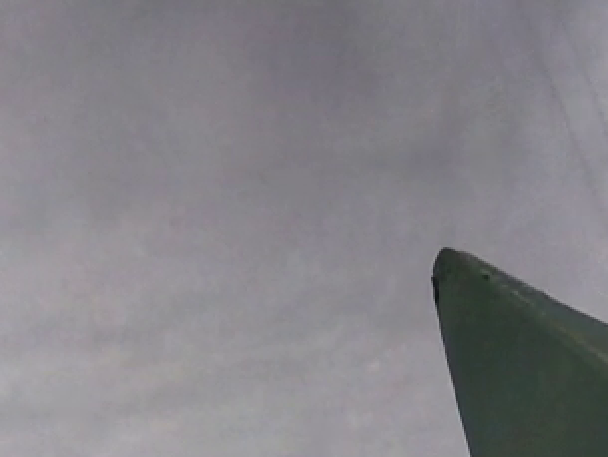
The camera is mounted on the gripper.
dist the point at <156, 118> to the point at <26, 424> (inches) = 4.5
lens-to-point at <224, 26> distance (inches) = 6.9
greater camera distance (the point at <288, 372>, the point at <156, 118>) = point at <288, 372>
